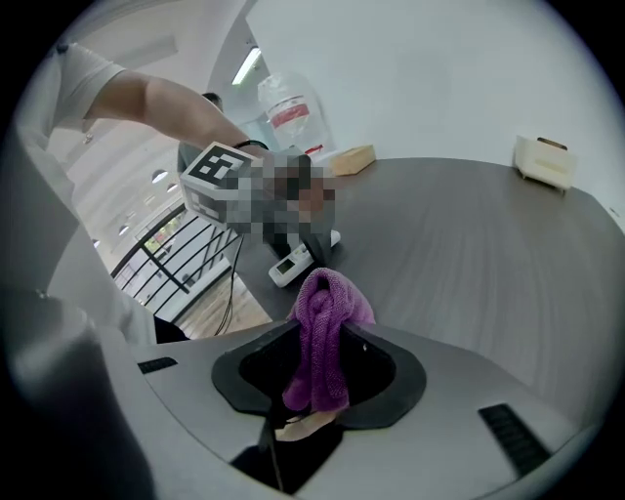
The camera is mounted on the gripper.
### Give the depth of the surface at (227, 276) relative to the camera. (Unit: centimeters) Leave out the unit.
175

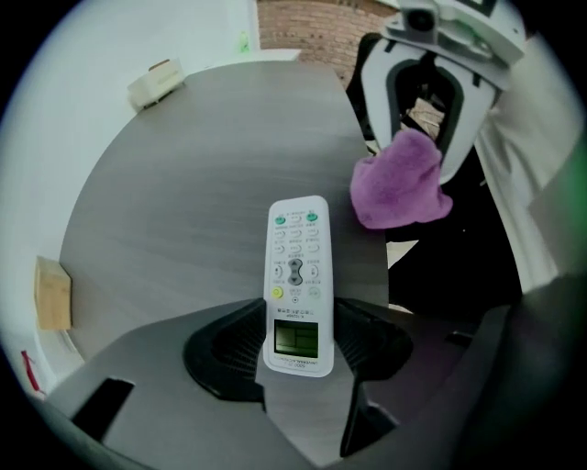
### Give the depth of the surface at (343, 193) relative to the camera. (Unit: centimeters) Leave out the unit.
14

